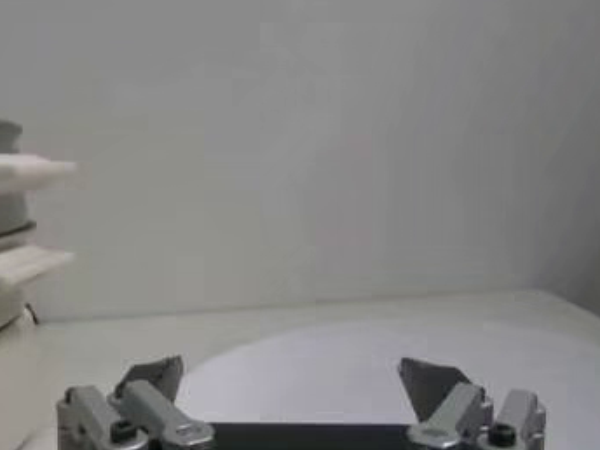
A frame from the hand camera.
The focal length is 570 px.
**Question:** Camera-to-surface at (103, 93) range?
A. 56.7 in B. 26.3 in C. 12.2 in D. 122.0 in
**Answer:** B. 26.3 in

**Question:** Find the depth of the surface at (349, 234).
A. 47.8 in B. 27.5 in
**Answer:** B. 27.5 in

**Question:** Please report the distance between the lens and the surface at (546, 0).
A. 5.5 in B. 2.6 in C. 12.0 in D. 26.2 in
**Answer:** D. 26.2 in

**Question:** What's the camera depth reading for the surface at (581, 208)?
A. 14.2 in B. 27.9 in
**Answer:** B. 27.9 in

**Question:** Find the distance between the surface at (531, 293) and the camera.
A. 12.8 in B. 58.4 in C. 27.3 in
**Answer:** C. 27.3 in

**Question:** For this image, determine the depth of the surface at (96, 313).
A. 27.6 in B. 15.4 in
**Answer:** A. 27.6 in

